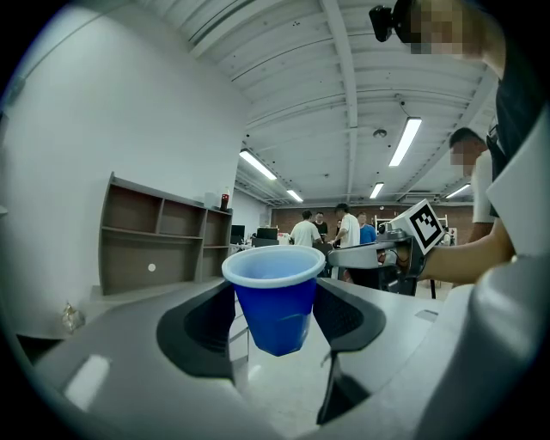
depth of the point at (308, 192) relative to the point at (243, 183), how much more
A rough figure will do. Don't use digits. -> Sixty-eight centimetres
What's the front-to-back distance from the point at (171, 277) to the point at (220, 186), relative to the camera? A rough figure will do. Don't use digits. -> Forty-two centimetres
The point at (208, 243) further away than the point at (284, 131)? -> No
